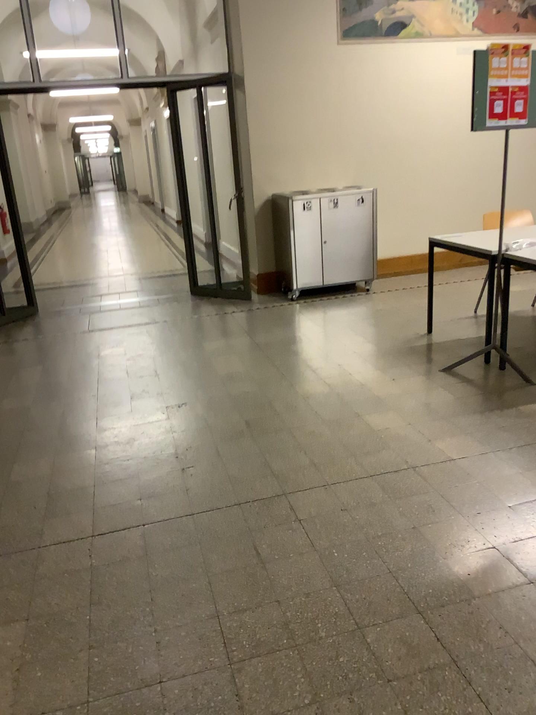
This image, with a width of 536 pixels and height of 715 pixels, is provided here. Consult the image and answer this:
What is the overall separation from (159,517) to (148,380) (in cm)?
163

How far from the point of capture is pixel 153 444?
10.1 ft

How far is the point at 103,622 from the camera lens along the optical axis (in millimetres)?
1900

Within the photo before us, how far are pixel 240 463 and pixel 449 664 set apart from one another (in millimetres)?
1383

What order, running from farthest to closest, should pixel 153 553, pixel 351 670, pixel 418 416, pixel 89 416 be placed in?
1. pixel 89 416
2. pixel 418 416
3. pixel 153 553
4. pixel 351 670

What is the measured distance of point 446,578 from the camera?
196 centimetres

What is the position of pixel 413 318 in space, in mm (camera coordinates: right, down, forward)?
(1210, -258, 4918)

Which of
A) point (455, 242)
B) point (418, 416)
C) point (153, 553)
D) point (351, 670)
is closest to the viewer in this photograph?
point (351, 670)

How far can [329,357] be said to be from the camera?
414 cm

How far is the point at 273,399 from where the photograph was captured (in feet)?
11.5

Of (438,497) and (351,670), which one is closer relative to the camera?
(351,670)

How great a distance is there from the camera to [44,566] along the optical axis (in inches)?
86.1

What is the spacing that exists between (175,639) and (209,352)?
9.09ft

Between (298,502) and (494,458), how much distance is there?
93cm

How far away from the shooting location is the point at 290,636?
178 centimetres

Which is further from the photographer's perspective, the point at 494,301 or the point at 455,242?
the point at 455,242

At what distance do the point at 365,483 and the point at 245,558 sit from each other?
677 mm

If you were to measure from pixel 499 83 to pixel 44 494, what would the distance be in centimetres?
317

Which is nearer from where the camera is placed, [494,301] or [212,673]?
[212,673]

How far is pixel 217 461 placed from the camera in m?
2.88

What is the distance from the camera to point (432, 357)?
398 centimetres

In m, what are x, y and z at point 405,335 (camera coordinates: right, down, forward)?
(1.04, -0.11, 4.48)

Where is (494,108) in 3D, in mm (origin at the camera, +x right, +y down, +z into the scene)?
(1261, -1335, 3299)
